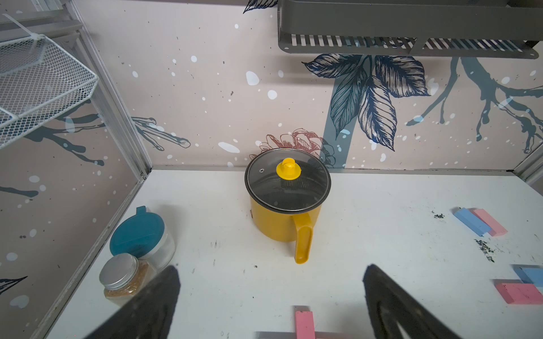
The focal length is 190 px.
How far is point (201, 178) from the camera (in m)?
0.547
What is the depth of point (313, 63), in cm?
43.8
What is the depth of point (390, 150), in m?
0.583
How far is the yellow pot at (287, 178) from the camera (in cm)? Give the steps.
Physical size ~ 18.8 cm
Edge pixels: (269, 237), (297, 150)
Size in the image = sqrt((297 - 269)**2 + (237 - 150)**2) = 91 px
Depth = focal length * physical size / size in the image = 190 * 18.8 / 91 = 39.3 cm
